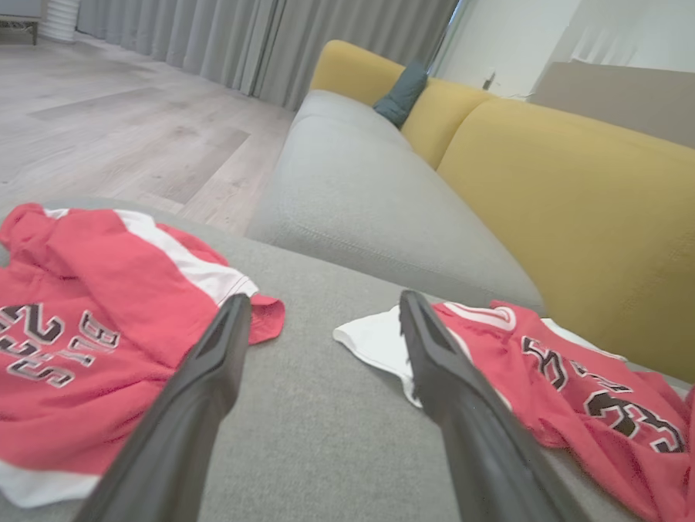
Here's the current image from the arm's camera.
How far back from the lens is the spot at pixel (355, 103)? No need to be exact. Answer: 2.3 m
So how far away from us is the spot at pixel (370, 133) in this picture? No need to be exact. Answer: 1.5 m
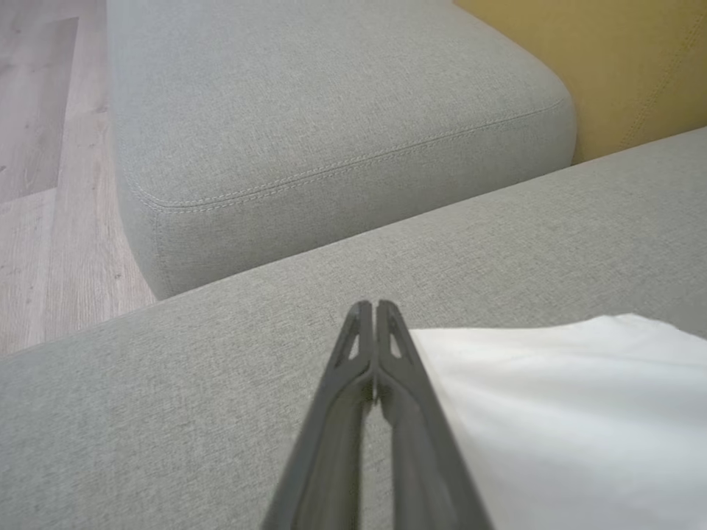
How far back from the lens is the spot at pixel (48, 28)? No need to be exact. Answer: 1.5 m
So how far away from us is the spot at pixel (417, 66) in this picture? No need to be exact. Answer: 0.4 m
